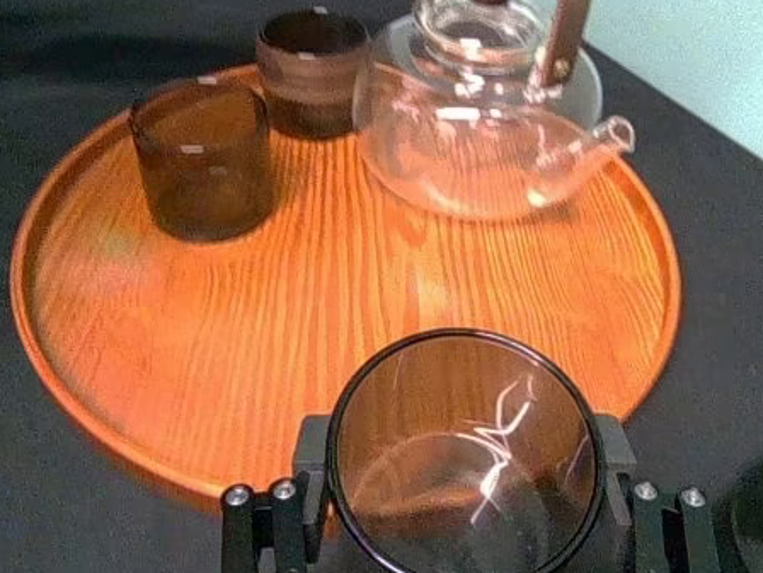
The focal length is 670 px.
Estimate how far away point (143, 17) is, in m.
0.541
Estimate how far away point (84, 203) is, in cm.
35.6
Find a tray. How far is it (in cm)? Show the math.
Pixel: (315, 329)
Endpoints: (12, 291), (669, 349)
Size in pixels = sqrt((669 - 12)**2 + (349 - 291)**2) = 660 px
Actual size ~ 28.7 cm
Depth = focal length * actual size / size in pixels = 670 * 28.7 / 660 = 29.1 cm
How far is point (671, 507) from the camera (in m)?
0.153
